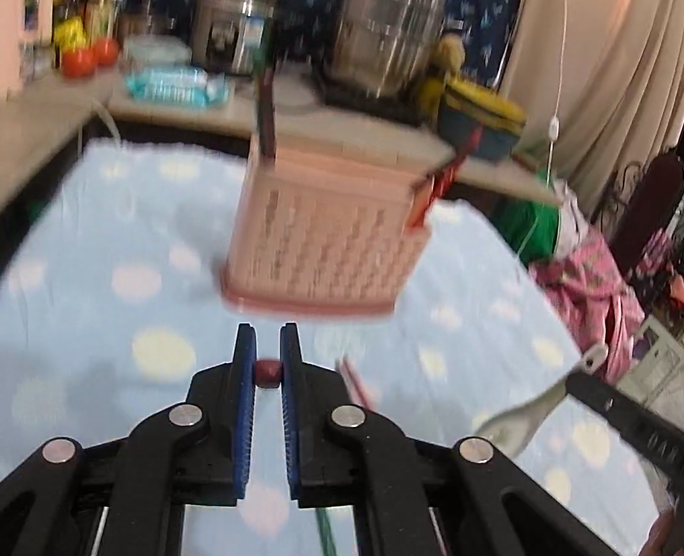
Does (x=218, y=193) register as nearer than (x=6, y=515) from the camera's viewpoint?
No

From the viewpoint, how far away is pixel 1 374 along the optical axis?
0.232m

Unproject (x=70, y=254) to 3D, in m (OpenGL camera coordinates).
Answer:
(-0.267, 0.017, -0.348)

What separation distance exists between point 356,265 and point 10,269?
0.342 m

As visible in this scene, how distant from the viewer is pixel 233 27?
0.811 meters

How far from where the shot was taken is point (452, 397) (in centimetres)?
38.6

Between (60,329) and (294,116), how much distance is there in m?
0.654

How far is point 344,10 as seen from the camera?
82.6 cm

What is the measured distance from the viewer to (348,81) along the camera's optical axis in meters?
0.918

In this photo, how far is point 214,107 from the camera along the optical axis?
2.371ft

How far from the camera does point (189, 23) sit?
3.321 feet

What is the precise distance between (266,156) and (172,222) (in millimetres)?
201

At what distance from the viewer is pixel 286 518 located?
25.1cm

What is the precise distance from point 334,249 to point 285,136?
0.427m

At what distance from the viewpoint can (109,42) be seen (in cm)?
73.7

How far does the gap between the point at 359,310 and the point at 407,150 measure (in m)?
0.523

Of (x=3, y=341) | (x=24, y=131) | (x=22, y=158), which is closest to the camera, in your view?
(x=3, y=341)

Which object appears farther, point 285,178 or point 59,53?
point 59,53

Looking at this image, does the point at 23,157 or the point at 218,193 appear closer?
the point at 23,157

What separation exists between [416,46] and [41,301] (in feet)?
3.039

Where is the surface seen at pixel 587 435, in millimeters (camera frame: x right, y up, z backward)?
(292, -189, -396)

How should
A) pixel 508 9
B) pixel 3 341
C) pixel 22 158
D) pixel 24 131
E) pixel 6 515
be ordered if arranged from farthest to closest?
pixel 508 9 → pixel 24 131 → pixel 22 158 → pixel 3 341 → pixel 6 515

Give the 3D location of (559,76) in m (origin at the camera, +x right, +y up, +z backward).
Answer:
(0.752, 0.619, -1.117)
